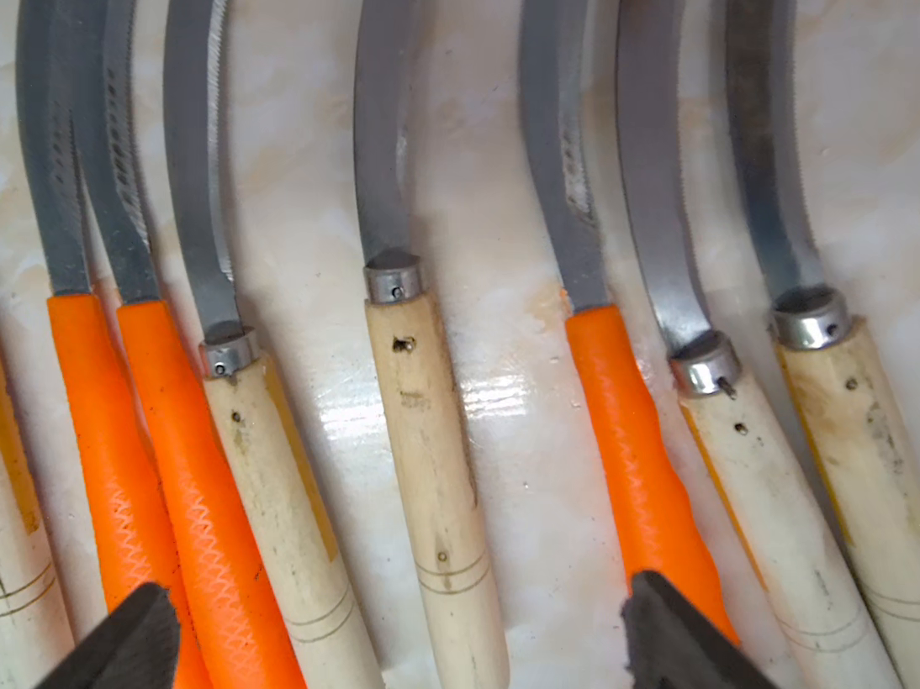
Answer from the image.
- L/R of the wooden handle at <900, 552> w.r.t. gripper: Right
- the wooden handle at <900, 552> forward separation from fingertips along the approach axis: 4.9 cm
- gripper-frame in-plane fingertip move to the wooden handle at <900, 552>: 13.8 cm to the right, then 4.3 cm down
